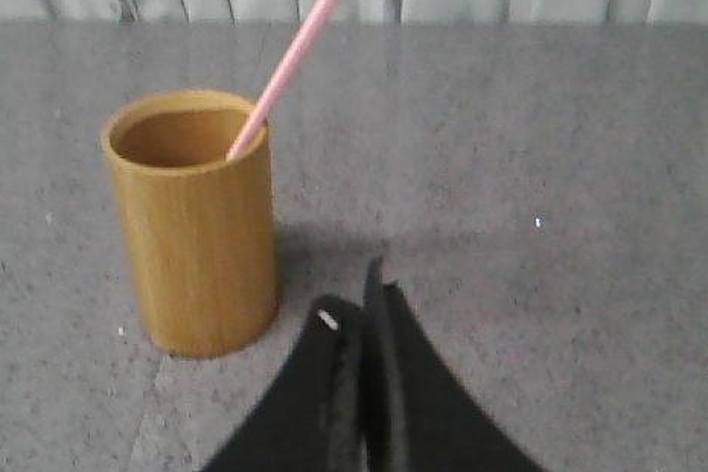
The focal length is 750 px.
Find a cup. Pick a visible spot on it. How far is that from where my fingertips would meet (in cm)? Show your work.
Where the fingertips would meet: at (364, 349), depth: about 11.7 cm
Cup: at (195, 210), depth: about 35.7 cm
Ahead = object depth - fingertip depth = 35.7 - 11.7 = 24.0 cm
Right of the fingertips: about -7.4 cm
Down from the fingertips: about 0.0 cm
Straight-line distance = sqrt(ahead^2 + right^2 + down^2) = sqrt(24.0^2 + (-7.4)^2 + 0.0^2) = 25.1 cm
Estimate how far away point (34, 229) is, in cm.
51.6
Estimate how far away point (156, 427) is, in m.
0.384
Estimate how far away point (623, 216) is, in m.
0.519
